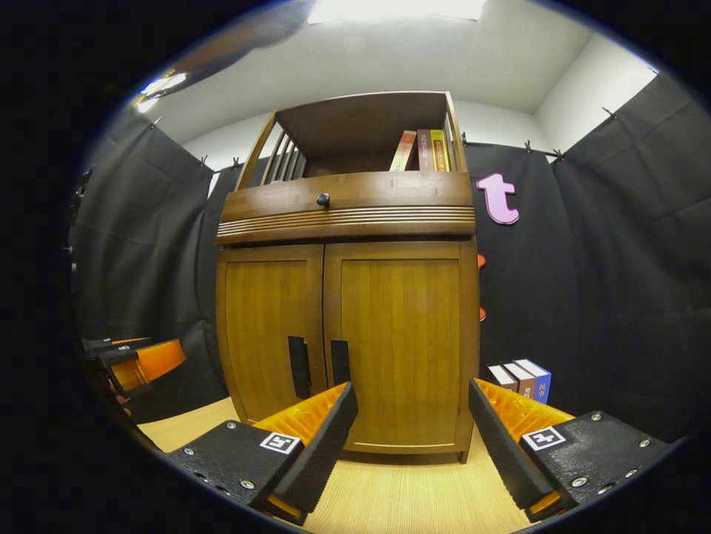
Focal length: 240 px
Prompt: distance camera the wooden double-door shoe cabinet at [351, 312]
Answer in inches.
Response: 17.0 inches

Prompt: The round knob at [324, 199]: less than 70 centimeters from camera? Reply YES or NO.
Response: YES

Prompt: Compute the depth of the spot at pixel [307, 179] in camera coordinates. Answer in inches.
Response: 19.4 inches

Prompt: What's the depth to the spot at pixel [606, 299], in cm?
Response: 56.8 centimeters

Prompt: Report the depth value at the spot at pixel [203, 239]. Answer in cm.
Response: 119.0 centimeters

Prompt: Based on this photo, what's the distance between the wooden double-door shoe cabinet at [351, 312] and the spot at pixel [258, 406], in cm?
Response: 37.3 centimeters

